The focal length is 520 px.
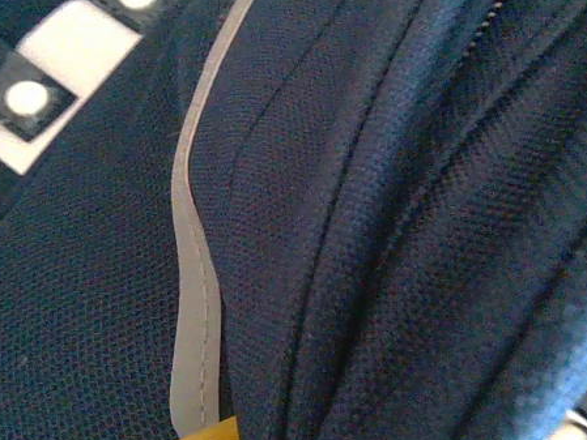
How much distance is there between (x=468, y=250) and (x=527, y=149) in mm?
13

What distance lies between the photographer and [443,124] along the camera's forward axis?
0.065 m

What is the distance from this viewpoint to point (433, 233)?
0.200ft

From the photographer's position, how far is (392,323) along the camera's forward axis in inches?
2.33

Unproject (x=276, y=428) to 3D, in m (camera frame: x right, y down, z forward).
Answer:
(-0.002, 0.025, 0.061)

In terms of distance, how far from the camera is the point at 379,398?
5.7 centimetres

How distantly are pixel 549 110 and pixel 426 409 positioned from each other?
3.6cm

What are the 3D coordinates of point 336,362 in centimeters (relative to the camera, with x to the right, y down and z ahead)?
(0.5, 1.7, 6.1)

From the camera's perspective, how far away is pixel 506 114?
6.2 centimetres

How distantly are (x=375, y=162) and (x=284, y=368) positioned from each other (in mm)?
27

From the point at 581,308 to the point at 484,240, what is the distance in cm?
1.3

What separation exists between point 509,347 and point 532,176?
0.065 feet

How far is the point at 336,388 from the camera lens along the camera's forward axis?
2.42 inches

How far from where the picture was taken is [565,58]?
0.060 meters

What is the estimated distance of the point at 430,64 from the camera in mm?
63

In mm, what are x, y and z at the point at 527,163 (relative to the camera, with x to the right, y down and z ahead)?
(26, -6, 59)

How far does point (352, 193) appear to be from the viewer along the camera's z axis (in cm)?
6.2

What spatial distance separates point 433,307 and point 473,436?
15mm
